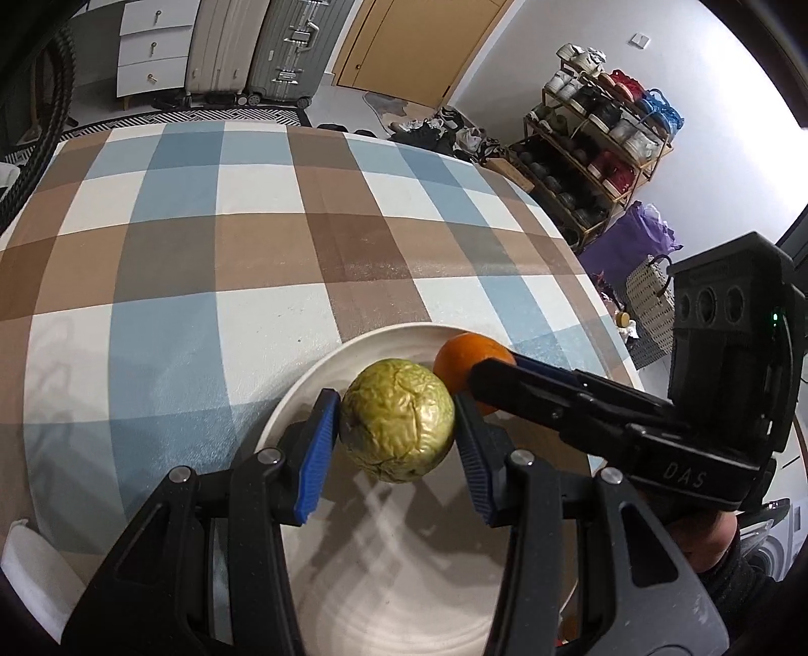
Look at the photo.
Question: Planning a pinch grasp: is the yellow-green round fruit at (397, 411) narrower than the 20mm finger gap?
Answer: no

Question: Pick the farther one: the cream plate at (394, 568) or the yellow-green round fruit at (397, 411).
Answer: the cream plate

